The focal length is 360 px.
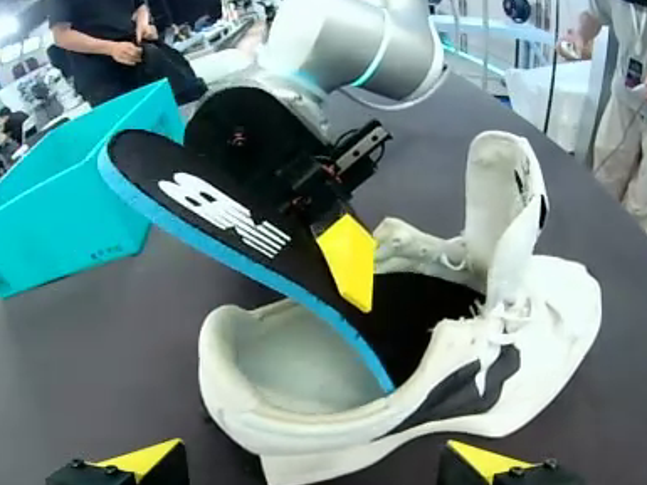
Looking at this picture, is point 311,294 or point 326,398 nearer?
point 311,294

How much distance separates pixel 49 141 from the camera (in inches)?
22.41

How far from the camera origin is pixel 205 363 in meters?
0.15

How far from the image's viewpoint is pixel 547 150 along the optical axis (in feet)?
1.59

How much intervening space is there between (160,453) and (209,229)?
0.222 feet

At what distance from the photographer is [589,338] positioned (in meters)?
0.19

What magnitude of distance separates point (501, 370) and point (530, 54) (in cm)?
333.4

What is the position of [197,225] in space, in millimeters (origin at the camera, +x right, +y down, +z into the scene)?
(-35, -6, 96)

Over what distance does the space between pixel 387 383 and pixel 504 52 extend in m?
4.13

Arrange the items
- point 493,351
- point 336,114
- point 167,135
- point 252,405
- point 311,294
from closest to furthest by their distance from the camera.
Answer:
point 311,294 → point 252,405 → point 493,351 → point 167,135 → point 336,114

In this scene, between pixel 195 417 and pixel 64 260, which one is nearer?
pixel 195 417

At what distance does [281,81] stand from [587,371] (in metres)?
0.35

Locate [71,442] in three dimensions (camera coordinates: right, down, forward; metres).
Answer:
(-0.226, 0.164, 0.218)

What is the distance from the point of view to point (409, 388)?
0.15m

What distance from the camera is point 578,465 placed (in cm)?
16.2

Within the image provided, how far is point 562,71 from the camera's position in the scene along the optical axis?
158.7 cm

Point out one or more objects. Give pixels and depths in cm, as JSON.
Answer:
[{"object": "shoe", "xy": [489, 338], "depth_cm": 15.9}]

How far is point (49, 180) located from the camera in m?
0.31
